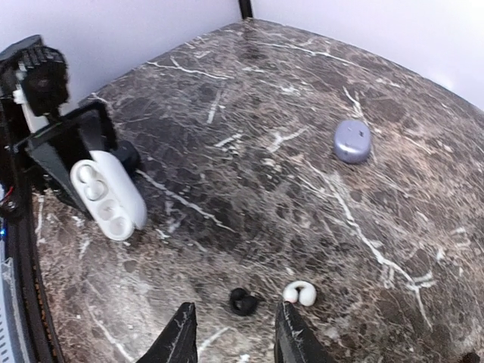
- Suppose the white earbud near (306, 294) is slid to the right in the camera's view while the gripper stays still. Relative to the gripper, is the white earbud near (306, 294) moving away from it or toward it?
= away from it
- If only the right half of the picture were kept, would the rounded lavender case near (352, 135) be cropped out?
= no
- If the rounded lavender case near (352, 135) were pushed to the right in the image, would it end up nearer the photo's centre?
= no
